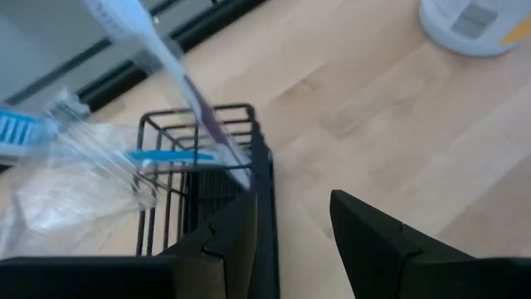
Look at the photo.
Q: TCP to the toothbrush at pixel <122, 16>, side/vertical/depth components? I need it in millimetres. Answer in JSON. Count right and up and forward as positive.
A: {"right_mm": -66, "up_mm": 69, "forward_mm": 17}
